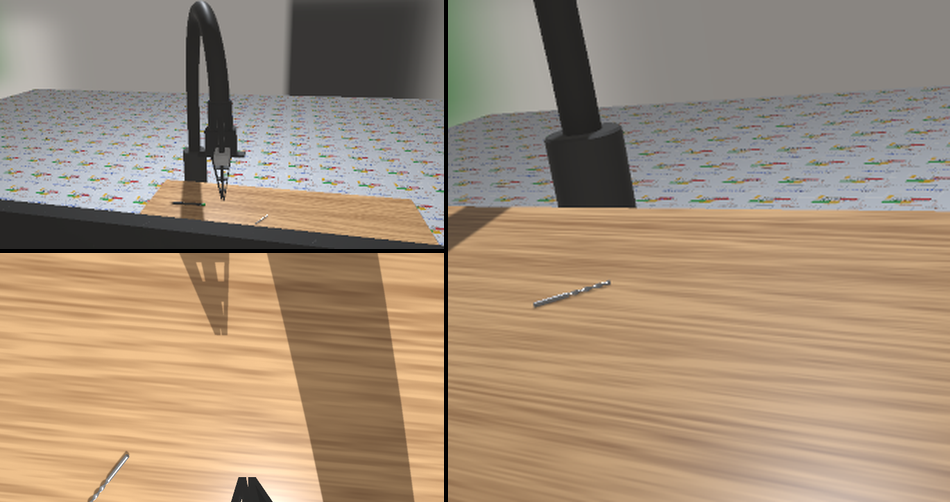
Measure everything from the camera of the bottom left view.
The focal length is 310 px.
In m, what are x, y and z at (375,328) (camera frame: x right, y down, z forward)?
(0.100, -0.032, 0.203)

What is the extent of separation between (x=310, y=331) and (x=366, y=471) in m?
0.106

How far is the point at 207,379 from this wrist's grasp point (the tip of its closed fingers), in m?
0.086

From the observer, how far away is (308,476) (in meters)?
0.219

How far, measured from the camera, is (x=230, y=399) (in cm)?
21.2

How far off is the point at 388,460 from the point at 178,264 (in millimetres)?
195

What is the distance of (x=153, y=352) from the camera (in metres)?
0.208

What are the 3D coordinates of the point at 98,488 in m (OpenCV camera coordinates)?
(-0.089, 0.081, 0.224)

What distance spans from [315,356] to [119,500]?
172 mm

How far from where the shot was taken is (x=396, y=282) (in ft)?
0.650

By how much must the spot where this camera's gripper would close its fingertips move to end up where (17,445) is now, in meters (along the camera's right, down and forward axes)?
(-0.156, 0.001, 0.080)

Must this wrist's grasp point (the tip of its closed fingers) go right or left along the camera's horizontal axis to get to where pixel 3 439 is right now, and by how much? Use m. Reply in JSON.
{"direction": "left", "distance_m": 0.165}

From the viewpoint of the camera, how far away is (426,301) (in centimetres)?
19.9

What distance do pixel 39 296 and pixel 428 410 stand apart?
27.0 centimetres

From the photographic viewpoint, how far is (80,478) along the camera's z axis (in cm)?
22.3

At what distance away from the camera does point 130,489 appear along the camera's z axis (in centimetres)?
22.3

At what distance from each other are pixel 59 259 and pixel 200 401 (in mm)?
130

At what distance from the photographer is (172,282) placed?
20.1cm

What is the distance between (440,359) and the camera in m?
0.205

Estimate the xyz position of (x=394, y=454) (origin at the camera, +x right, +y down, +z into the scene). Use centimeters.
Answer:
(11.9, 5.4, 21.6)

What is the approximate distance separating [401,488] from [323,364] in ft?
0.347
